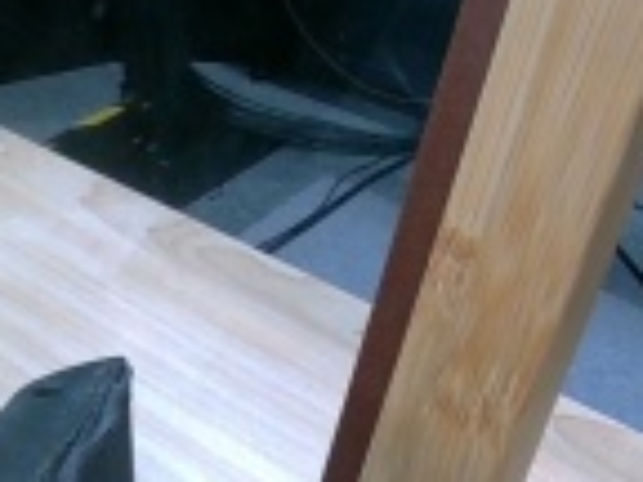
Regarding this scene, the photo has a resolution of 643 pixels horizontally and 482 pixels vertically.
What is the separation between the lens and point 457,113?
118 mm

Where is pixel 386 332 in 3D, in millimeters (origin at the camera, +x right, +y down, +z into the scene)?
(8, 12, 125)

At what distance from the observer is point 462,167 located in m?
0.117

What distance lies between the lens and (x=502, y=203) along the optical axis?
0.115 meters

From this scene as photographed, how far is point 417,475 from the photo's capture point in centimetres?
12.4

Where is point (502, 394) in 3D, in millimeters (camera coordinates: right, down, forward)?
(22, 19, 117)

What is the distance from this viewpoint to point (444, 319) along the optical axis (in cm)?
12.0

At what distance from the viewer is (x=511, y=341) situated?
116 millimetres

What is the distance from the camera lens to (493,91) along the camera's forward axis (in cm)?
11.5

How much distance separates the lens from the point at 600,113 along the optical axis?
10.9cm

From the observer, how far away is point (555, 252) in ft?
0.369
